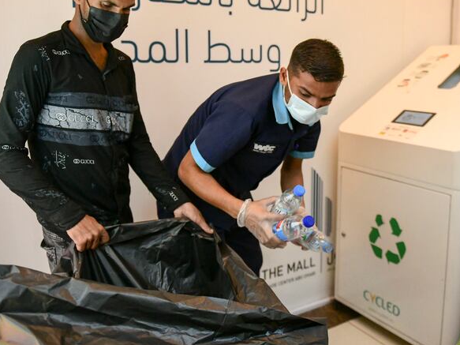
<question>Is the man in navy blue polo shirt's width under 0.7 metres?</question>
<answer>yes</answer>
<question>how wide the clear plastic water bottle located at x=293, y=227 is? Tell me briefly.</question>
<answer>I'd put it at 0.07 metres.</answer>
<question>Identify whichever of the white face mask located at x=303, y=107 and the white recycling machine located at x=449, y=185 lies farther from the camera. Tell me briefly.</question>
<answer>The white recycling machine is further away.</answer>
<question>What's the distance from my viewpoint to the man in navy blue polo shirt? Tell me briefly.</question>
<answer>The man in navy blue polo shirt sits about 2.29 metres away.</answer>
